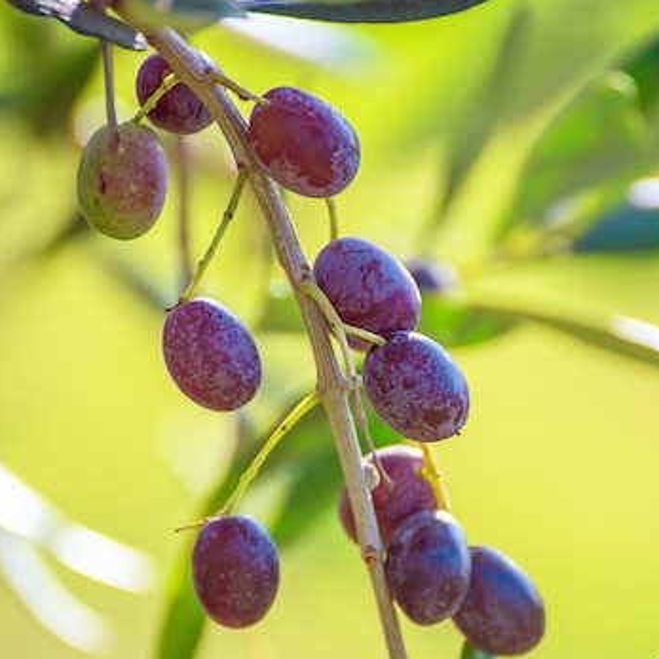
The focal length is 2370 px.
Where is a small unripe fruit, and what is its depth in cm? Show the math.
Pixel: (122, 181)
Opposite edges: (118, 238), (126, 122)
Apparent span = sqrt((126 - 118)^2 + (238 - 122)^2) = 116 px
True span ≈ 2.0 cm
Distance from the camera = focal length * true span / apparent span = 2370 * 2.0 / 116 = 40.9 cm
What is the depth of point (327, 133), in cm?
39.0
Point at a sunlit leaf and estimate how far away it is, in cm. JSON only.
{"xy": [397, 0], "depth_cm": 41.5}
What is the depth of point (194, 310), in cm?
40.5
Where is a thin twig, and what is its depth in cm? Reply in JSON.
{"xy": [333, 407], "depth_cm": 39.7}
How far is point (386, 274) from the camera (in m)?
0.402
